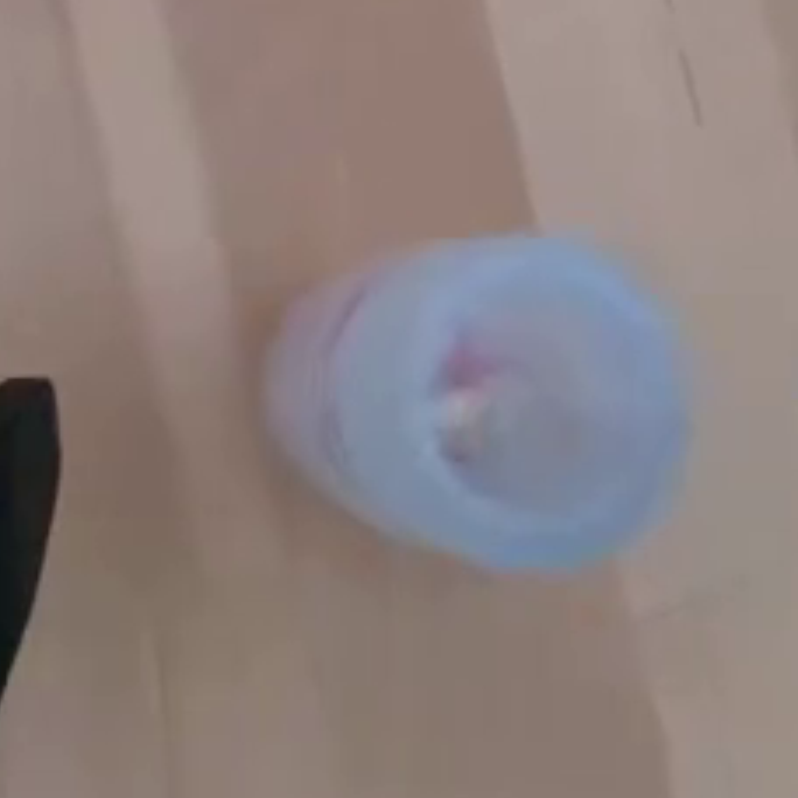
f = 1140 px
> is the translucent bottle thinner than 2.5 inches across
yes
